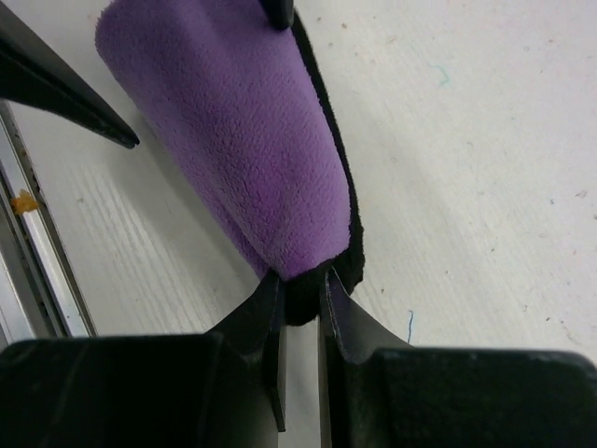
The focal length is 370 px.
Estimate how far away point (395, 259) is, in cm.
19.2
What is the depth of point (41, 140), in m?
0.185
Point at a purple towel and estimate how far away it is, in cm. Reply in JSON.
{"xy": [220, 84], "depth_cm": 13.1}
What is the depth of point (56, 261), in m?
0.177
